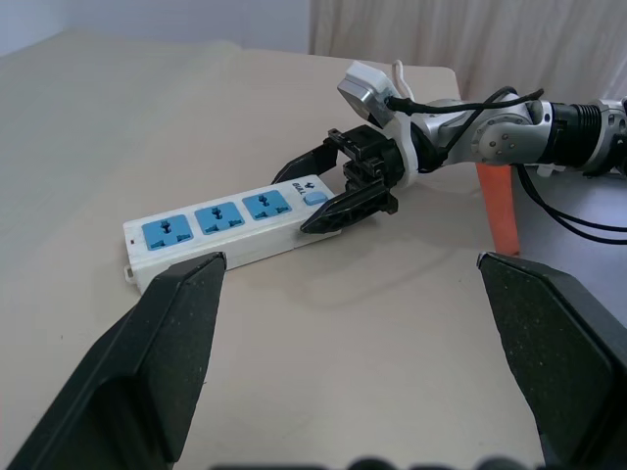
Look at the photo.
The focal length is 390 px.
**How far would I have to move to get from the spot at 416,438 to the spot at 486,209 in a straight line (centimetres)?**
~26.1 cm

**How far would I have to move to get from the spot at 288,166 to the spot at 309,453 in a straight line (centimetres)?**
~24.3 cm

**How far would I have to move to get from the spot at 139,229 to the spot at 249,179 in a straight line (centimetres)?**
~14.0 cm

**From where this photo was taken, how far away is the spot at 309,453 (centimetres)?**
Roughly 21.6 cm.

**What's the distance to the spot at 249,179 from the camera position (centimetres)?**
The camera is 41.7 cm from the spot at 249,179.

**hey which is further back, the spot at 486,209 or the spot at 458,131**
It would be the spot at 486,209.

